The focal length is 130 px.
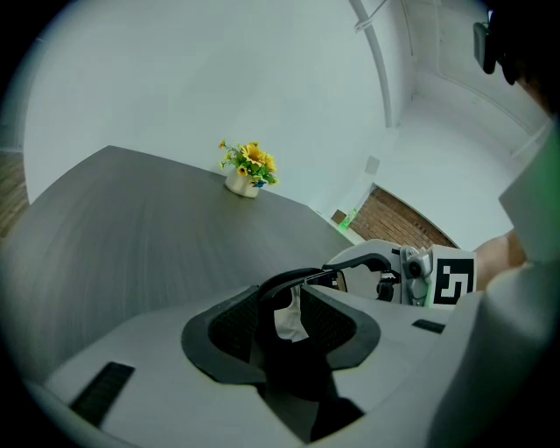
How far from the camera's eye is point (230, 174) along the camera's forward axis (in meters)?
0.428

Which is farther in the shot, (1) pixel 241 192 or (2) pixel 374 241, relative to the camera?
(1) pixel 241 192

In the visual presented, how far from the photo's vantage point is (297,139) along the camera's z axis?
2.104 feet

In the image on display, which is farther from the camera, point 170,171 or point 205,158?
point 205,158

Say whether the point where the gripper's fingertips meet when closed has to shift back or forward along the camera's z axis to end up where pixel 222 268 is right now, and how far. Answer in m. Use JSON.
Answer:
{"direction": "forward", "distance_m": 0.054}

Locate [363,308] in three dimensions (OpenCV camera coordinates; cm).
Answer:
(4.9, 5.1, 6.1)

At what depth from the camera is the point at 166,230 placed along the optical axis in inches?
6.02

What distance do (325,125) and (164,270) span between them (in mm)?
949

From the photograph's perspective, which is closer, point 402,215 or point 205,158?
point 205,158

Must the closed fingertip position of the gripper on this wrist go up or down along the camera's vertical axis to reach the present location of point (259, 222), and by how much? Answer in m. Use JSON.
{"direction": "up", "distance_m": 0.050}

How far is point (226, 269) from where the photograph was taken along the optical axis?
0.165 meters

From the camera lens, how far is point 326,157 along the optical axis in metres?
0.870

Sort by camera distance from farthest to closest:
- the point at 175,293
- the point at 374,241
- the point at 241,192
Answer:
1. the point at 241,192
2. the point at 374,241
3. the point at 175,293

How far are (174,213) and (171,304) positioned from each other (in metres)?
0.157

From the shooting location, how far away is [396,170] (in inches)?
48.54

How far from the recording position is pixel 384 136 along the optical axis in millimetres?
1219

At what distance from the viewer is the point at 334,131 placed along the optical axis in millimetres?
750

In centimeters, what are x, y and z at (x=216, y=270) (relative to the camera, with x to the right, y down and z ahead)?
(-8.0, 6.4, 15.4)

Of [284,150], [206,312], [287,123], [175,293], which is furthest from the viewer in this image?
[284,150]

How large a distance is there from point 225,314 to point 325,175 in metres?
1.104

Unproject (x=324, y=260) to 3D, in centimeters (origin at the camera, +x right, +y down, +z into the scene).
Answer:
(13.2, 11.4, 36.3)

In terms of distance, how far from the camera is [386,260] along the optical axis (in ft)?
0.464

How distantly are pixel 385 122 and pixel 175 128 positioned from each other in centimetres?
192.3

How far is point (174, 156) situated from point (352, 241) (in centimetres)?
109.6

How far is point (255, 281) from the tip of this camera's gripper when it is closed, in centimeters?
8.4

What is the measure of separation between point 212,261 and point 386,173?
1.956 meters

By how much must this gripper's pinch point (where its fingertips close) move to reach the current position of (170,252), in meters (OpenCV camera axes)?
(-0.141, -0.015, 0.022)
